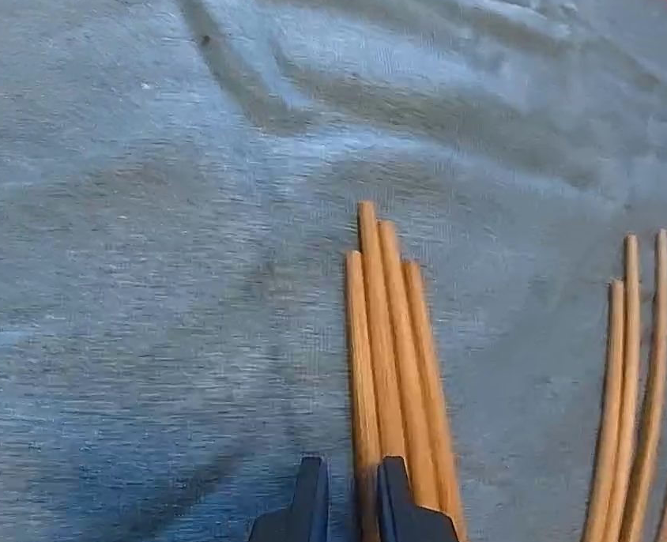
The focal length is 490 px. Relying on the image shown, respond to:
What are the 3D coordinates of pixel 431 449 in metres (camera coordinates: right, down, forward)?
(0.028, 0.051, 0.131)

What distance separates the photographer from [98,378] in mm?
113

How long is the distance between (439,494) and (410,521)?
0.049 meters

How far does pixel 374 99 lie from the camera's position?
171 millimetres

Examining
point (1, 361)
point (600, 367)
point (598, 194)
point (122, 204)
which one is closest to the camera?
point (1, 361)

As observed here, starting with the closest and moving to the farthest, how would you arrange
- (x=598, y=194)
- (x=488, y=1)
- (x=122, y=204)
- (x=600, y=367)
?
(x=122, y=204), (x=600, y=367), (x=598, y=194), (x=488, y=1)

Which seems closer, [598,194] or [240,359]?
[240,359]

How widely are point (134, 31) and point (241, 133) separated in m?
0.062

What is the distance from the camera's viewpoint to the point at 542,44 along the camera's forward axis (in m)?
0.225

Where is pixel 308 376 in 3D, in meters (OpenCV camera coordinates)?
(-0.007, 0.029, 0.130)

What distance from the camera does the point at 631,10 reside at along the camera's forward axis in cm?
30.2

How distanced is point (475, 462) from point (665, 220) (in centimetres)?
17.6

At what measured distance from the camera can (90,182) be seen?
5.08 inches

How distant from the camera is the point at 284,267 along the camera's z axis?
0.138 metres

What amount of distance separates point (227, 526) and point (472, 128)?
16.4cm

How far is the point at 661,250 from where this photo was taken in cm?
20.0

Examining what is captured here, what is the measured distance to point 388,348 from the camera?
0.138 m

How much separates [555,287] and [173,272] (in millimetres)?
134

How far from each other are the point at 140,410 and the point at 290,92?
0.371 feet

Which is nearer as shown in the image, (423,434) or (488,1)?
(423,434)

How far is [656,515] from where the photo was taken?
0.503ft

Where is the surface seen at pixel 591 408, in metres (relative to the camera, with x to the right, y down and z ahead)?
(0.097, 0.048, 0.157)

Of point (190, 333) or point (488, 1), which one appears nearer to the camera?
point (190, 333)
